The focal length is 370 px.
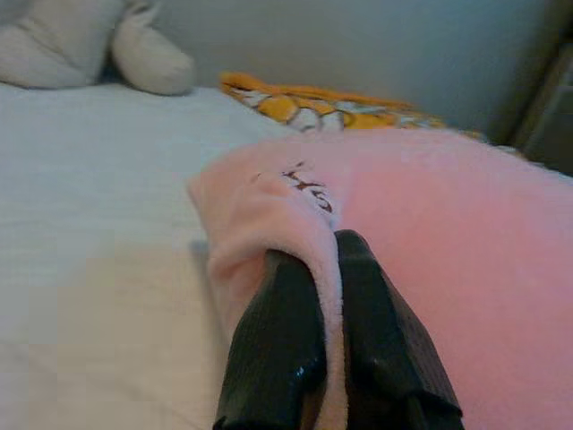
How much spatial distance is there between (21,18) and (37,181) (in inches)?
24.13

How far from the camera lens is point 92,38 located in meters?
0.872

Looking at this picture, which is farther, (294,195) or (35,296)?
(35,296)

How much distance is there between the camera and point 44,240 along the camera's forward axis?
1.288 feet

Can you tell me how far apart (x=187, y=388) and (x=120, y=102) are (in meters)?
0.764

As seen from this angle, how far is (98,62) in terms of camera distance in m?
0.907

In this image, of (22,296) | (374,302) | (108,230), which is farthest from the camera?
(108,230)

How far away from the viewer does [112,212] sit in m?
0.463

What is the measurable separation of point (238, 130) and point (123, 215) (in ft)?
1.436

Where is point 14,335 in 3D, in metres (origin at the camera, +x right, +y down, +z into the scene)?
(-0.215, 0.092, 0.288)

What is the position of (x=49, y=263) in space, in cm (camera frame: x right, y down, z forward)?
(-23.8, 4.6, 36.4)

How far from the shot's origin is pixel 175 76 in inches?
36.89

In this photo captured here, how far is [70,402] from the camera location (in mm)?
252

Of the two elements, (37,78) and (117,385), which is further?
(37,78)

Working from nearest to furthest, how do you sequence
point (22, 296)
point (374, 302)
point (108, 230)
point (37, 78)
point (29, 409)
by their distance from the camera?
point (374, 302) < point (29, 409) < point (22, 296) < point (108, 230) < point (37, 78)

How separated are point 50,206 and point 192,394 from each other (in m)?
0.317

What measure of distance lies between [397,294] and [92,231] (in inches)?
16.92

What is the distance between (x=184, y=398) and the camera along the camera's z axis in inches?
10.71

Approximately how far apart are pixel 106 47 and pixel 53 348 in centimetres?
85.7

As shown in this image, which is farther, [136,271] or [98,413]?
[136,271]

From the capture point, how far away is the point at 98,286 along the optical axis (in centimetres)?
35.0

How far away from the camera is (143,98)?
0.898 m

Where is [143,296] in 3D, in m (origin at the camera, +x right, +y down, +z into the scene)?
(-0.139, 0.076, 0.350)
